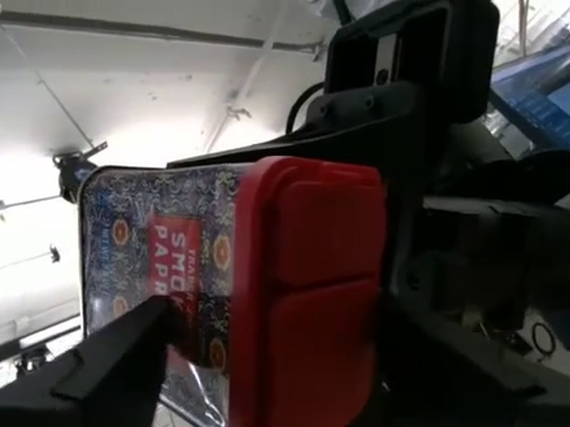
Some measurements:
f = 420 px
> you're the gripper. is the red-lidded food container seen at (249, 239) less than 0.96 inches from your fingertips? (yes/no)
no
